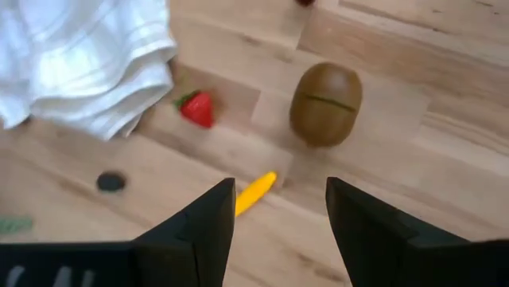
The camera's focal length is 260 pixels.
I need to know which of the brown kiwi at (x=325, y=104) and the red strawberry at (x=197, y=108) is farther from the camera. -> The red strawberry
